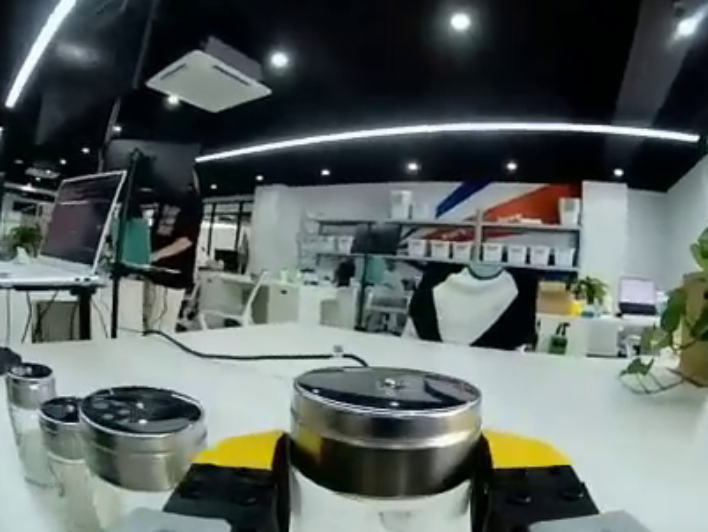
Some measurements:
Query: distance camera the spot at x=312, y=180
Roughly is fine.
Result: The depth is 618 centimeters.
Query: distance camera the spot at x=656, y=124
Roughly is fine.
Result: The depth is 298 centimeters.
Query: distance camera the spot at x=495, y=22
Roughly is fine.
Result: The depth is 230 centimeters.
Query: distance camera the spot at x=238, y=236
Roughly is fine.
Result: The depth is 552 centimeters.
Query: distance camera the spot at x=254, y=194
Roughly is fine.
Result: The depth is 570 centimeters.
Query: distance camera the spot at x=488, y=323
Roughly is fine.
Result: The depth is 108 centimeters.
